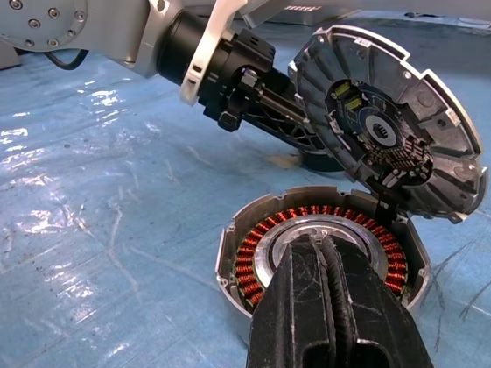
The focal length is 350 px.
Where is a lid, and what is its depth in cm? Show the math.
Pixel: (386, 117)
Edge pixels: (308, 41), (475, 209)
Span in the image = sqrt((475 - 308)^2 + (209 - 41)^2) = 237 px
Actual span: about 8.5 cm
Distance = focal length * actual span / span in the image = 350 * 8.5 / 237 = 12.6 cm
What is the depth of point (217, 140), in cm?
32.4
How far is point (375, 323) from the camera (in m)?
0.063
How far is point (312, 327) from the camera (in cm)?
6.2
